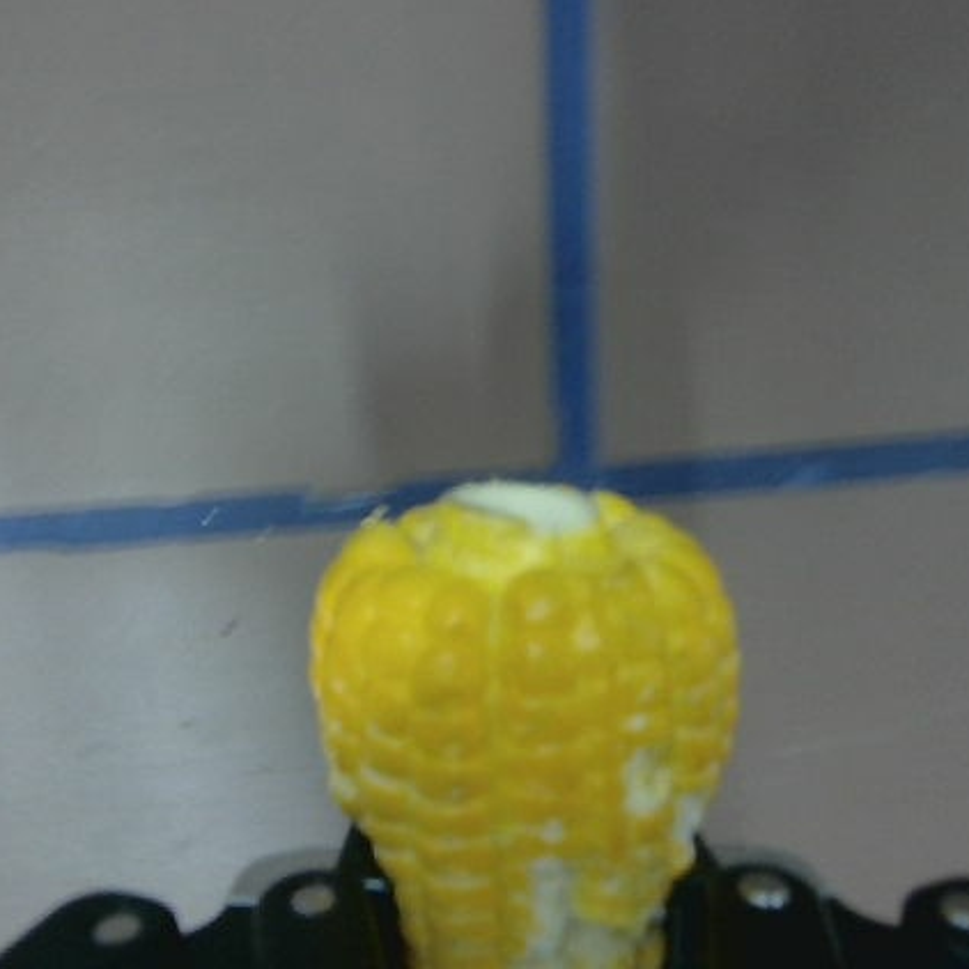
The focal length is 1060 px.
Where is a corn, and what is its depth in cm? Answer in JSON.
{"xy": [524, 646], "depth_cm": 11.0}
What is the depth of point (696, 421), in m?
0.247
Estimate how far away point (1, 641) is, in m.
0.253
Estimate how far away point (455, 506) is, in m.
0.128
